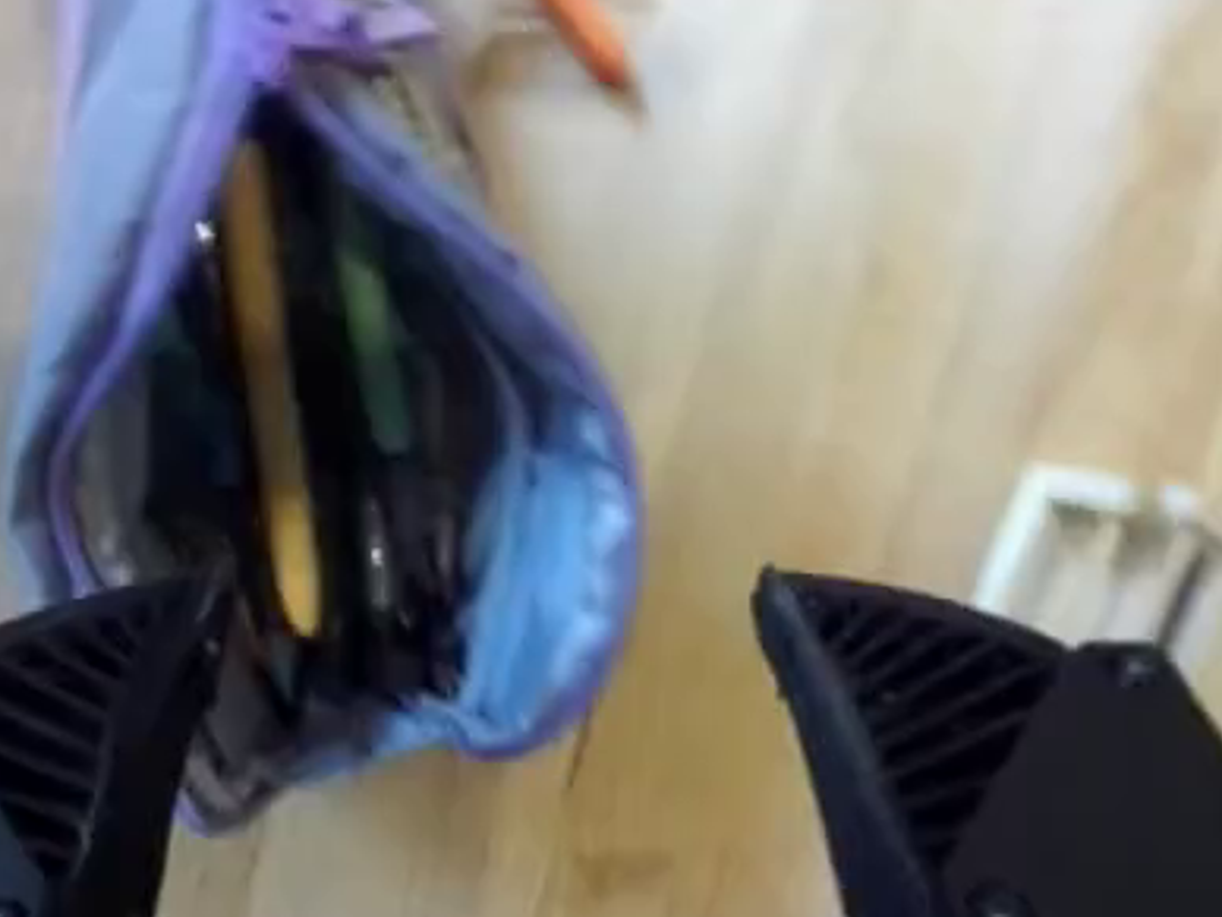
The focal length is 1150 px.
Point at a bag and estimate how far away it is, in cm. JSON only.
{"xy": [181, 61], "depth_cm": 20.7}
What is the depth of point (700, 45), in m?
0.328
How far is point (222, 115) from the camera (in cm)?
20.5
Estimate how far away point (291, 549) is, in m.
0.275
